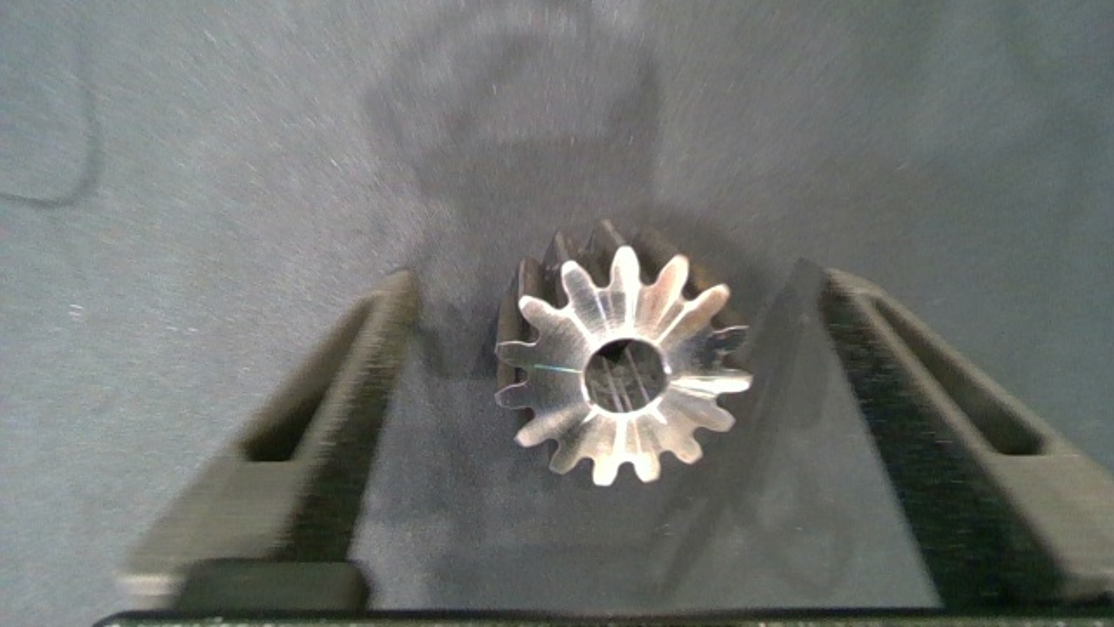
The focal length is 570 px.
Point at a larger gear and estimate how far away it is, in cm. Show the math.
Location: (613, 424)
Edges: (517, 408), (712, 329)
Size in pixels = sqrt((712 - 517)^2 + (408 - 329)^2) = 210 px
Real size ≈ 3.8 cm
Depth = focal length * real size / size in pixels = 570 * 3.8 / 210 = 10.3 cm
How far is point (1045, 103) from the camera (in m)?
0.13
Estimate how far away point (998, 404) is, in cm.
8.5
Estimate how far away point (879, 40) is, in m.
0.12
